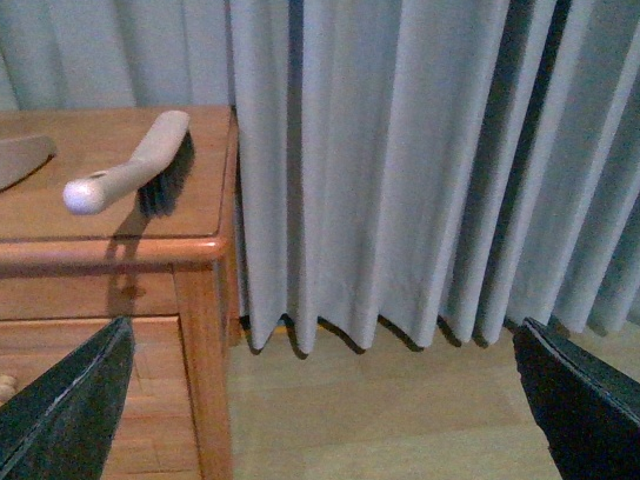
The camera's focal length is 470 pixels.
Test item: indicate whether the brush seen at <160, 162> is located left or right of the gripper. Left.
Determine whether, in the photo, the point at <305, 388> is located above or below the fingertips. Below.
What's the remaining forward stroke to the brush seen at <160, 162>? About 0.314 m.
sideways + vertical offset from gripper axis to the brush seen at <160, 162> 0.117 m left, 0.087 m down.
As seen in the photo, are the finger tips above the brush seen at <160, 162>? No.
